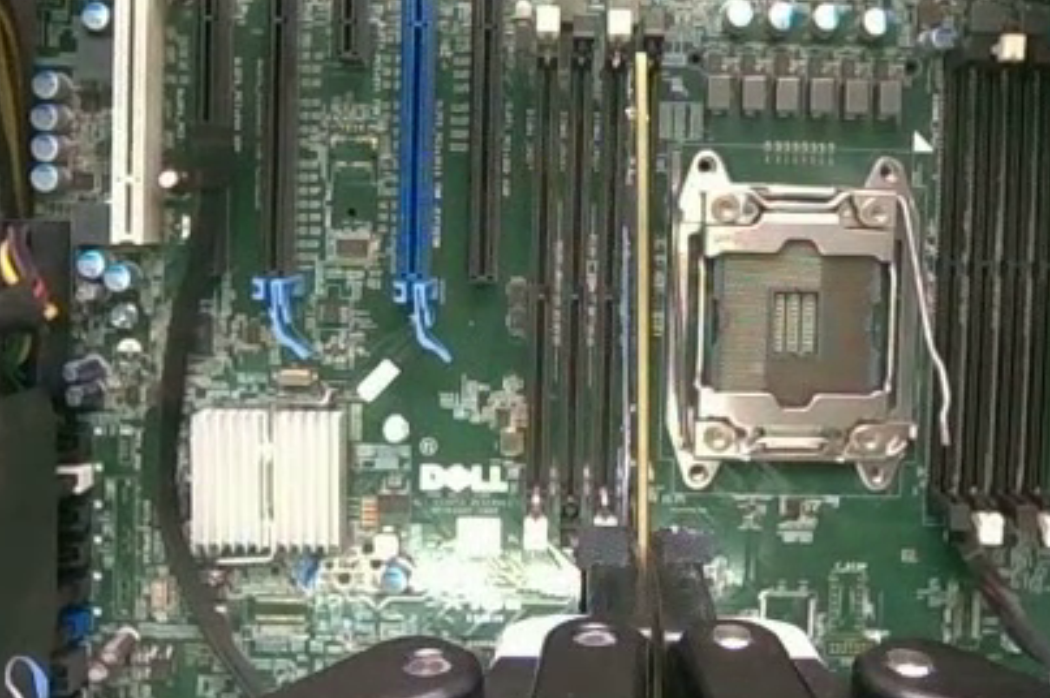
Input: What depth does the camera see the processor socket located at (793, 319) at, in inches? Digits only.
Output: 12.4
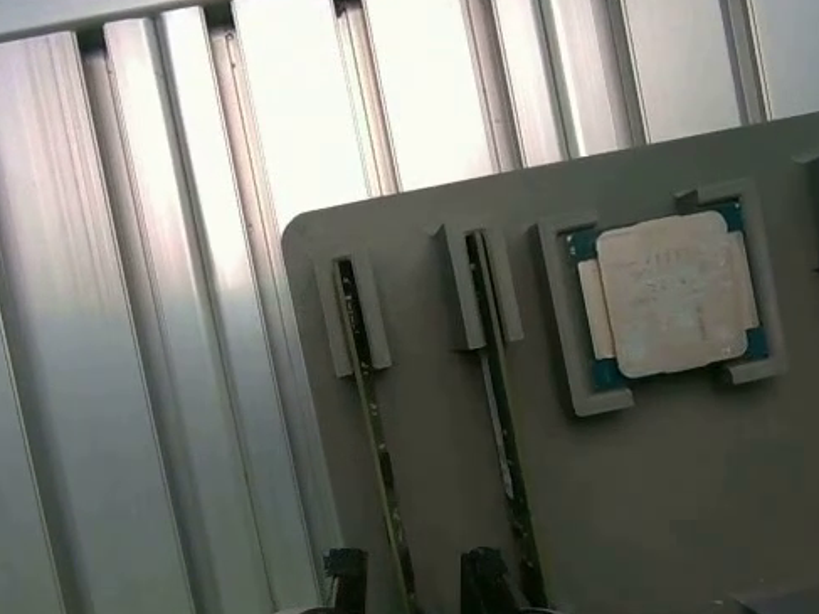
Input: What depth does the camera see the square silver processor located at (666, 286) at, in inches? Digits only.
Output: 7.3
